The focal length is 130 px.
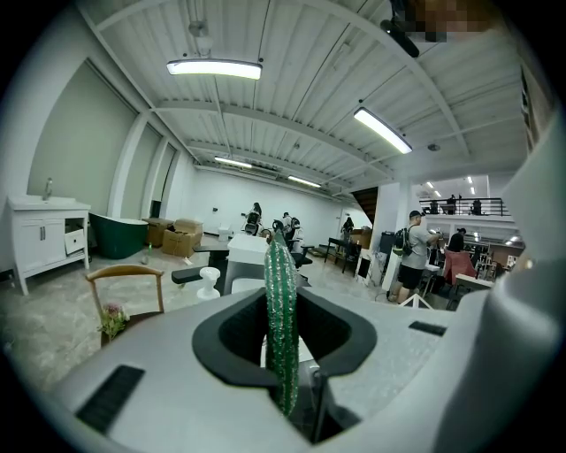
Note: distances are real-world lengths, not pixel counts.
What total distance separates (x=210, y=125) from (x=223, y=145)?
95.1cm

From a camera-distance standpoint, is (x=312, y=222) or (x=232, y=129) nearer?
(x=232, y=129)

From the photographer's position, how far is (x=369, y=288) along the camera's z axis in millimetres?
2501

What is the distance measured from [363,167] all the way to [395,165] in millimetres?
835

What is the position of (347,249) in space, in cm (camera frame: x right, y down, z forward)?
(195.3, 72.3, 364.6)

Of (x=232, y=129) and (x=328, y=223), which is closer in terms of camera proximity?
(x=232, y=129)

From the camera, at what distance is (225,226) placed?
473.8 cm

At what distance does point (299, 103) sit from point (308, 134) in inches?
24.24

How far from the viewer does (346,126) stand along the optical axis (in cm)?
191.6

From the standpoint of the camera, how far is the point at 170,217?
3424 millimetres

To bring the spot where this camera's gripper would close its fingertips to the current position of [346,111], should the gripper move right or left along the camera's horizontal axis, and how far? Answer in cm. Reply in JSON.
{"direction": "right", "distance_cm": 102.5}

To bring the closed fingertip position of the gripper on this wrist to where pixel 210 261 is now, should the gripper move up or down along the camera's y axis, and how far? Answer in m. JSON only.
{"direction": "down", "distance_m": 0.050}

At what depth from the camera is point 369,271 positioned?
265.5 centimetres

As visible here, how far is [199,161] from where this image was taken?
13.520 feet

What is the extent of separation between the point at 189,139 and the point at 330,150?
3905mm

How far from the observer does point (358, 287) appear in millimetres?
2560

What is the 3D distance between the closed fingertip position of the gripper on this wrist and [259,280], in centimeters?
56.3

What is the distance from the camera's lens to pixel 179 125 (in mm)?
2338

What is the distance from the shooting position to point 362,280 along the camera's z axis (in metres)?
2.763

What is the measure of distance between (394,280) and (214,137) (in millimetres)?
5676

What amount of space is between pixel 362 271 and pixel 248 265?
3147mm

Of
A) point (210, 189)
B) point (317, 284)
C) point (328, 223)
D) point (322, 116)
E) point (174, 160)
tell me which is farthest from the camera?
point (328, 223)

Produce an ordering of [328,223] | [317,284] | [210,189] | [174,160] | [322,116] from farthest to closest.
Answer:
[328,223] > [210,189] > [174,160] > [317,284] > [322,116]

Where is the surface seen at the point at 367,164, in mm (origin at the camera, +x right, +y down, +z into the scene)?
(1995, -1389, 2597)

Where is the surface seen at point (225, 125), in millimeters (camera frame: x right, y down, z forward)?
(-1226, -2202, 2430)

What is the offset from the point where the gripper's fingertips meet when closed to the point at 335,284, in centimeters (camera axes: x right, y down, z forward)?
(115.5, 121.7, 245.5)

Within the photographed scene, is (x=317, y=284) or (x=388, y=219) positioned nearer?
(x=317, y=284)
